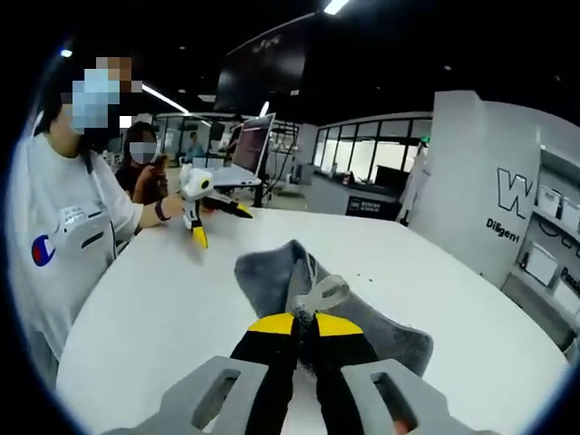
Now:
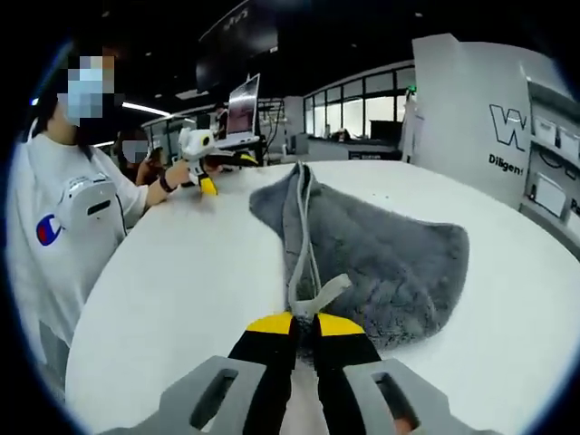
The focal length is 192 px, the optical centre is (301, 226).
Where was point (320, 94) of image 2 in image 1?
[335, 128]
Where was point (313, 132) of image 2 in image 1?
[320, 165]
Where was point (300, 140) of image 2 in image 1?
[305, 172]
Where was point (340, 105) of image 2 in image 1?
[351, 144]
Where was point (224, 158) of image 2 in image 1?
[221, 203]
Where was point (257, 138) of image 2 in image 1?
[259, 181]
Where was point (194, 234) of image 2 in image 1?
[179, 287]
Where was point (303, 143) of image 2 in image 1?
[307, 176]
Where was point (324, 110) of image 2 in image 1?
[336, 146]
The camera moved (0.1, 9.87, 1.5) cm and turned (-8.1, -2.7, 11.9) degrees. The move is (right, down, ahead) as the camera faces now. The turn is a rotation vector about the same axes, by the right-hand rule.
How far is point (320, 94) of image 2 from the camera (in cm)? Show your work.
In image 1: (335, 128)
Lens distortion: too large to triangulate
Depth ≈ 497.1 cm
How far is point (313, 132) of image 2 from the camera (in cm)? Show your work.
In image 1: (320, 165)
Lens distortion: too large to triangulate
Depth ≈ 565.0 cm
